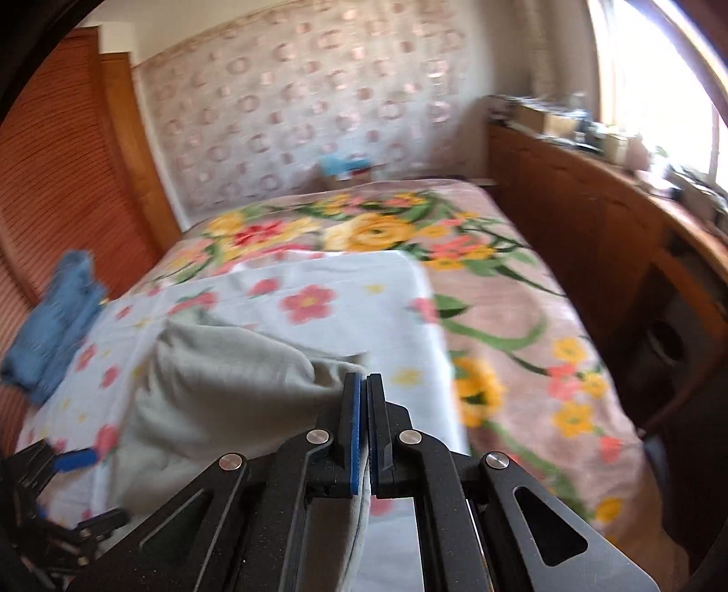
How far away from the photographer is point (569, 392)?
398mm

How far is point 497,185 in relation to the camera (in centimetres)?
163.7

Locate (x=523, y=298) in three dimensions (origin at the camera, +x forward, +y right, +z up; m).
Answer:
(0.597, 0.389, 0.035)

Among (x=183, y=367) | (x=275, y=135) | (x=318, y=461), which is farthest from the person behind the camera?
(x=275, y=135)

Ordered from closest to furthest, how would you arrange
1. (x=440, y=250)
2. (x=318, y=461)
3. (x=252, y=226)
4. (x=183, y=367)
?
1. (x=318, y=461)
2. (x=183, y=367)
3. (x=440, y=250)
4. (x=252, y=226)

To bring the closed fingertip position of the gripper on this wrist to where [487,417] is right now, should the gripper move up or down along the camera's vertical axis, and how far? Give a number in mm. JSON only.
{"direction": "down", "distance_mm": 136}

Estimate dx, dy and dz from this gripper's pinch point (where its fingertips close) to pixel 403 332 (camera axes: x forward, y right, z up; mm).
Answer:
(127, 38, 19)

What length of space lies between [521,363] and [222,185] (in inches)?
85.20

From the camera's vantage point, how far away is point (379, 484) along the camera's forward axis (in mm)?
64

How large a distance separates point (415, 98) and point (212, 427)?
2.001m

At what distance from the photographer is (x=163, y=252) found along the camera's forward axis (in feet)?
3.834

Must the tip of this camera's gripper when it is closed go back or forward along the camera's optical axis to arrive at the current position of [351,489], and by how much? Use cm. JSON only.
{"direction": "back", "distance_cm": 6.3}

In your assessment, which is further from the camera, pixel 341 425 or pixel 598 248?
pixel 598 248

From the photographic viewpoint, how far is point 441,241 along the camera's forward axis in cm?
85.4

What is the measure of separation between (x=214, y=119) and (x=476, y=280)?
6.482 feet

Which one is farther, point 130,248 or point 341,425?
point 130,248

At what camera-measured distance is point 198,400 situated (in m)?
0.187

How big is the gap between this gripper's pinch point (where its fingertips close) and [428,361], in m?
0.114

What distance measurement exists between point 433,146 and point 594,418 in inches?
73.65

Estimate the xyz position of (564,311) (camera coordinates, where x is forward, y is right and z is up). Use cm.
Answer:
(54.1, 47.8, 0.4)

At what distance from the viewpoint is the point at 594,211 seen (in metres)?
0.836

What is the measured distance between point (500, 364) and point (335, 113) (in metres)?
1.810

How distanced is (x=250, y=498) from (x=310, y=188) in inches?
81.37

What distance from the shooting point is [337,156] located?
5.696ft

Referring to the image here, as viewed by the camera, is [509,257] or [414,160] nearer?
[509,257]

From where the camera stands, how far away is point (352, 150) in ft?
5.612

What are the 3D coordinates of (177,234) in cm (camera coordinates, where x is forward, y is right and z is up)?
(188.9, -148.6, 63.8)
